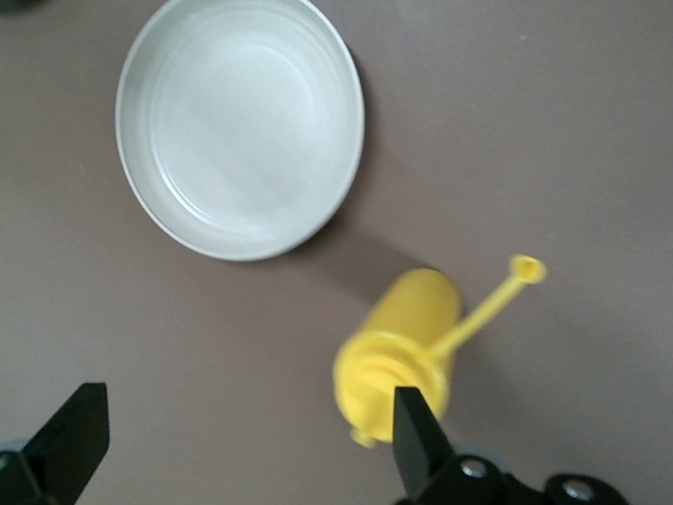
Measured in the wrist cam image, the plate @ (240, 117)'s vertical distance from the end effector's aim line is 11.2 cm up.
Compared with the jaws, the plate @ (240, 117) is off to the left.
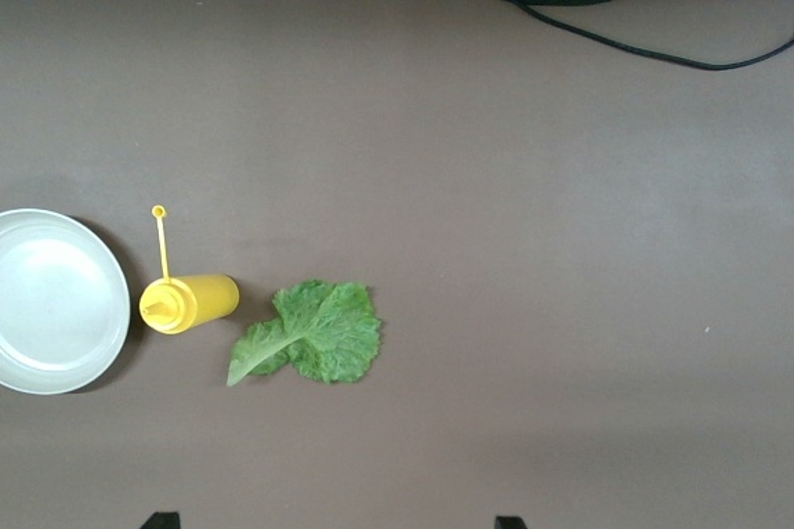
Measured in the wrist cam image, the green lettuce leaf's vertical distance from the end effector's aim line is 1.8 cm up.
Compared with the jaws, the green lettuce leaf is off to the left.
